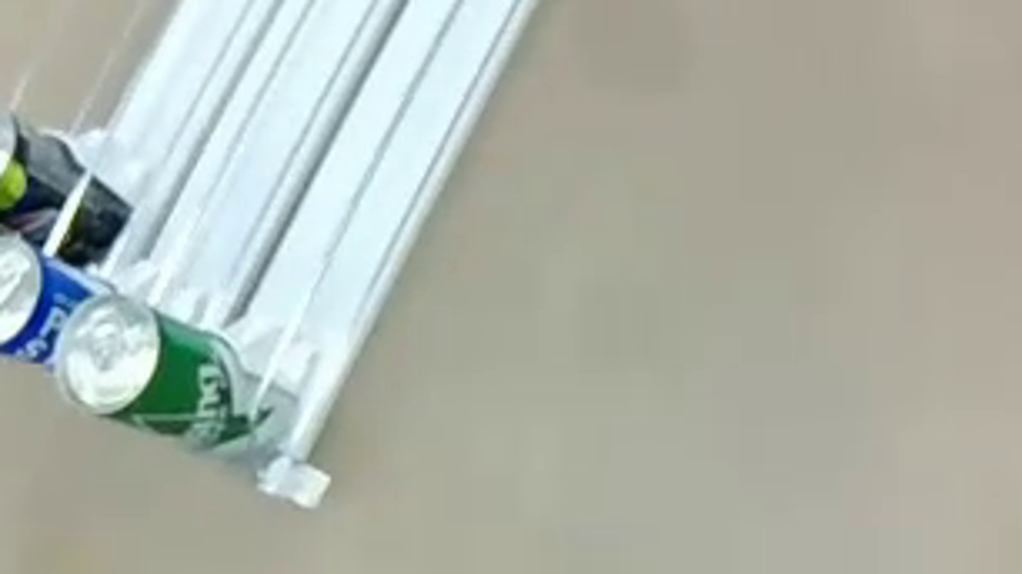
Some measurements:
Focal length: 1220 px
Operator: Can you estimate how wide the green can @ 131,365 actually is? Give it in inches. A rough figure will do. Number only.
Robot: 2
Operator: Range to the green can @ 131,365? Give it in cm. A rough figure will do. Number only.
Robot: 48
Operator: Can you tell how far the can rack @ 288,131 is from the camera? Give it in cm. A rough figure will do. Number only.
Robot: 63
